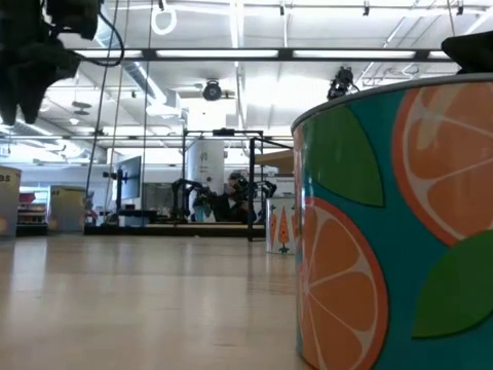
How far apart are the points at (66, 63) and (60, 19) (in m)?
0.104
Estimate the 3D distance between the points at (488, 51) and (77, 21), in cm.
55.3
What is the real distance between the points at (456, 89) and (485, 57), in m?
0.109
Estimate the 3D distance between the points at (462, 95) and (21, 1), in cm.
62.8
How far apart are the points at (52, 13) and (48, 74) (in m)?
0.115
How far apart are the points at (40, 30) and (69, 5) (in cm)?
5.6
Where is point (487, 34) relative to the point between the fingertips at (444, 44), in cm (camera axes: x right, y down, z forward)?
4.0, -0.6, -1.4
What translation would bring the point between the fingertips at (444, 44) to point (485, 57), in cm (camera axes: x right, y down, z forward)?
3.4, 2.1, -1.8
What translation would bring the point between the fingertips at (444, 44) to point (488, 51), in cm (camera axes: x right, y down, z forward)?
3.8, 1.5, -1.8
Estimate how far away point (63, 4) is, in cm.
49.1
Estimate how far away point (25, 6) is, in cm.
46.5
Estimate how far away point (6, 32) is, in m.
0.457
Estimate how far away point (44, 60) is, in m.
0.429
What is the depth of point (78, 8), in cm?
50.3
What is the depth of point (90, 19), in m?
0.517
